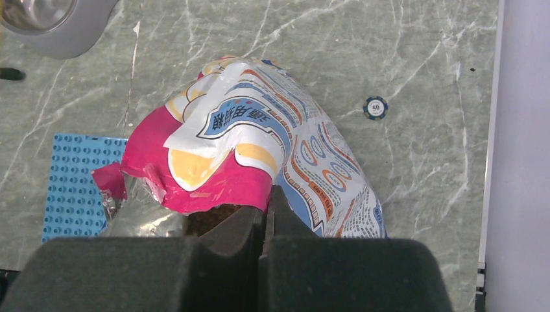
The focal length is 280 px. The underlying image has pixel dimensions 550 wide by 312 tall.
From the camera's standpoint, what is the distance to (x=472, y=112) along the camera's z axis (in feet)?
1.521

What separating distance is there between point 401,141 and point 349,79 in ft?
0.433

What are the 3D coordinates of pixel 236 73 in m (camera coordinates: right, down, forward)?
(-0.035, -0.064, 0.223)

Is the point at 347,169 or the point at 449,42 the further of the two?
the point at 449,42

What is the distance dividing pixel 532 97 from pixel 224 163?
1.678 feet

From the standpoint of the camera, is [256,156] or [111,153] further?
[111,153]

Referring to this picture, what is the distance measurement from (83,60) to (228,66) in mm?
379

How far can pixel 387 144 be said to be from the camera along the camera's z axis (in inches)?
18.14

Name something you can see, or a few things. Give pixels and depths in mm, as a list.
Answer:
- bench [421,52]: 468 mm
- blue chip [375,107]: 463 mm

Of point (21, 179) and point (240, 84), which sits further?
point (21, 179)

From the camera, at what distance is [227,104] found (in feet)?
0.622

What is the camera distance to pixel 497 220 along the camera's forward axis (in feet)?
1.502

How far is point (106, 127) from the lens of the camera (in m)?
0.462

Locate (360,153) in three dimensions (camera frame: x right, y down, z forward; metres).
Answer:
(0.132, -0.002, 0.460)

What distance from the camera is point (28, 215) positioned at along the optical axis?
17.94 inches

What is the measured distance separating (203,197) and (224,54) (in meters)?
0.376

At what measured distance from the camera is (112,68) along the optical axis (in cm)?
46.6

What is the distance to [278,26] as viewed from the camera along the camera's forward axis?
1.540ft
